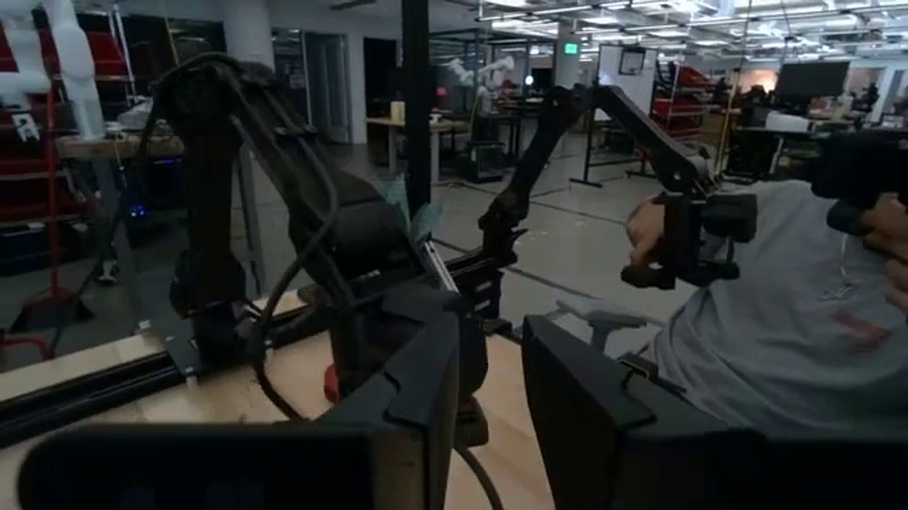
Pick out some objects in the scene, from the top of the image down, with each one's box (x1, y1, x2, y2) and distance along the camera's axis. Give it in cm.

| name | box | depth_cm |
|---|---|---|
| black monitor | [775, 62, 850, 103] | 398.6 |
| red storage rack | [650, 67, 711, 142] | 479.0 |
| wooden workbench | [57, 135, 183, 160] | 189.3 |
| gray office chair | [556, 299, 664, 353] | 103.4 |
| wooden workbench | [0, 333, 553, 510] | 50.5 |

